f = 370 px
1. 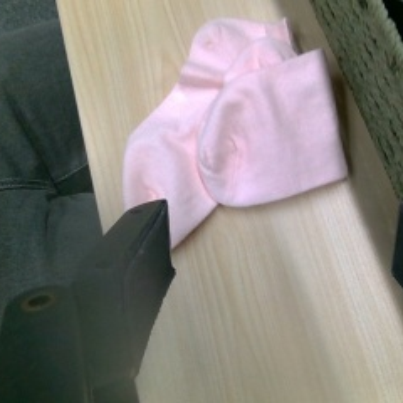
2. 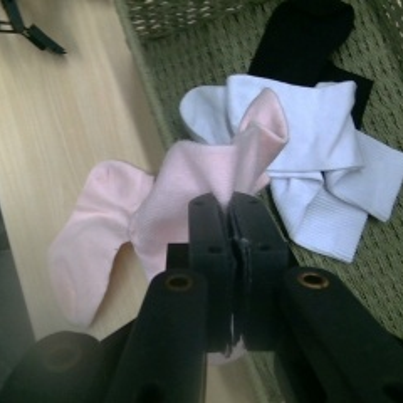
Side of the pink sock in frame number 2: left.
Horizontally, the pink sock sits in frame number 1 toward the right.
